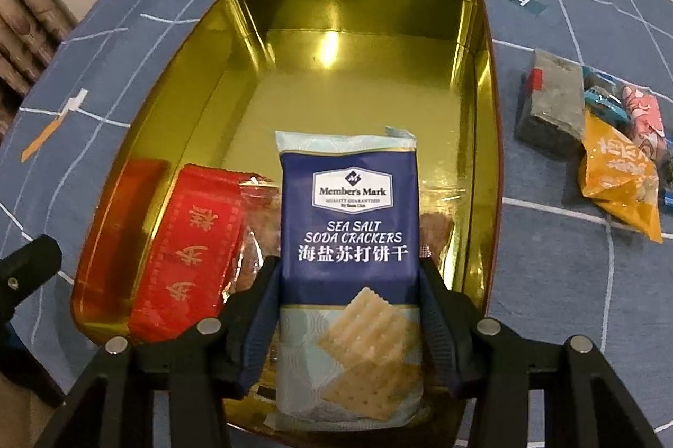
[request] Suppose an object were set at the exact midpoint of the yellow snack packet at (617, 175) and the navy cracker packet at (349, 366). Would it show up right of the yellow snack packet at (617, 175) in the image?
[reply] No
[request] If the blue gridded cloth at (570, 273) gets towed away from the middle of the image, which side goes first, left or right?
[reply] Right
